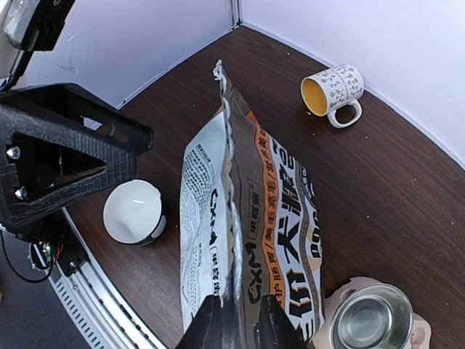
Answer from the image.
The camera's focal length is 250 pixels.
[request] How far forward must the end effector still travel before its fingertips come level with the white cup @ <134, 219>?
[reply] 28.5 centimeters
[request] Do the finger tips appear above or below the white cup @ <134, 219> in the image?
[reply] below
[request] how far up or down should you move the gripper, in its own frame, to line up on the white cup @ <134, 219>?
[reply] down by 15.8 centimeters
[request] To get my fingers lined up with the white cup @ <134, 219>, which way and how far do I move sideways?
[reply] left by 18.7 centimeters
